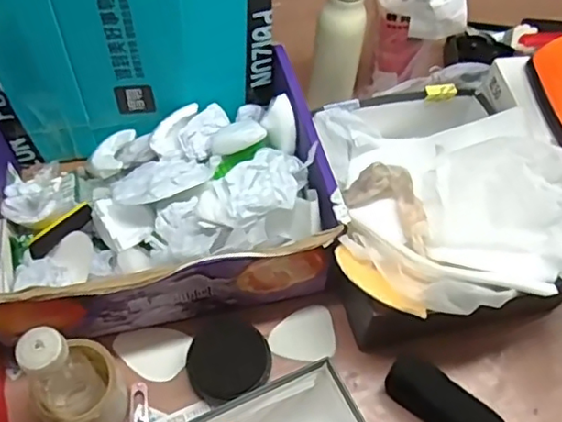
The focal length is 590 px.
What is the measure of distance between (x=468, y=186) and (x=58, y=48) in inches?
19.83

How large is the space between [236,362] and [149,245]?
6.53 inches

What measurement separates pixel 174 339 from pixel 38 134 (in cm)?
33.6

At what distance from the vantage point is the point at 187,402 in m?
0.65

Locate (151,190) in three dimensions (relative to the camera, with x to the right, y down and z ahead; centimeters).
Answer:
(-15.0, -2.4, 68.3)

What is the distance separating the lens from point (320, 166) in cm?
66.5

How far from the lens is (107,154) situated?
2.580 ft

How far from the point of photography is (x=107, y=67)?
715 mm

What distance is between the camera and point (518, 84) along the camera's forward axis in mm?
792

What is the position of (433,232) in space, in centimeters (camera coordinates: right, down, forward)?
(17.2, 2.4, 67.6)

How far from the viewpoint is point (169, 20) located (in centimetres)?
66.9

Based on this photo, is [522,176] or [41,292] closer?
[41,292]

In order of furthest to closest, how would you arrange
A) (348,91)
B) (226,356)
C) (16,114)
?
(348,91) > (16,114) > (226,356)

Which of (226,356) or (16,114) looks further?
(16,114)

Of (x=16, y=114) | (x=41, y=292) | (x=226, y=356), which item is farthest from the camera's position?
(x=16, y=114)

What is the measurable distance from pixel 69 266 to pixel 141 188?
4.88 inches

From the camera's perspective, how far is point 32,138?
0.79 m

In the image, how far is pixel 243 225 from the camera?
62.5 cm

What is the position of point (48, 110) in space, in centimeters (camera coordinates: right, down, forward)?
(-30.3, -13.1, 76.2)

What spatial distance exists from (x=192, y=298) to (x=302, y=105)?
26.2cm

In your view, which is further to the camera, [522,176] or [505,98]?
[505,98]

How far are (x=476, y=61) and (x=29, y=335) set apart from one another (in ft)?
2.37

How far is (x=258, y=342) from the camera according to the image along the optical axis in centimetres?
67.2
